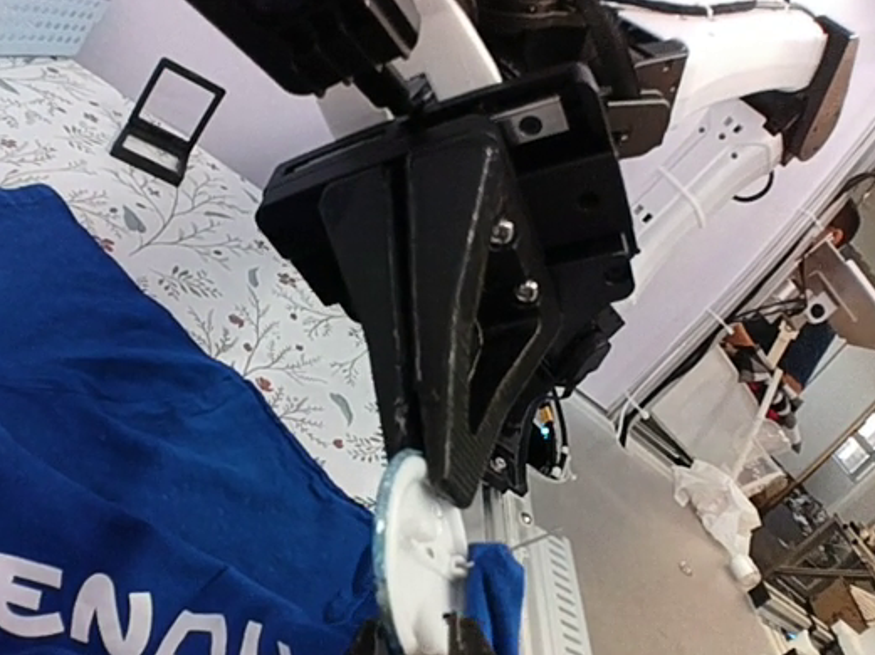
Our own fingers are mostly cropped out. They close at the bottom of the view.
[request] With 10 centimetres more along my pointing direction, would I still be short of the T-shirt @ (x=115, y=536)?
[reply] No
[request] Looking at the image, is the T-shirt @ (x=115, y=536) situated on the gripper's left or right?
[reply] Left
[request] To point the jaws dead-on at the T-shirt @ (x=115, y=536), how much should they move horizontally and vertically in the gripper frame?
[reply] 10.5 centimetres left, 4.5 centimetres down
